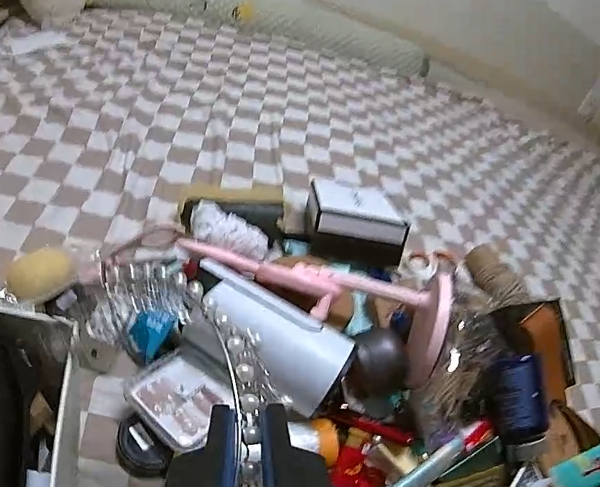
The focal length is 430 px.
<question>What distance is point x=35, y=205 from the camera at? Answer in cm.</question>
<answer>Around 39.3 cm</answer>
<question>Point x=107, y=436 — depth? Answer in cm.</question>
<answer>Around 26.5 cm</answer>
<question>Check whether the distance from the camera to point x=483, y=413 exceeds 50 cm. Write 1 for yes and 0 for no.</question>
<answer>0</answer>
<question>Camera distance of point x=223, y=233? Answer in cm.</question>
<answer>Around 38.9 cm</answer>
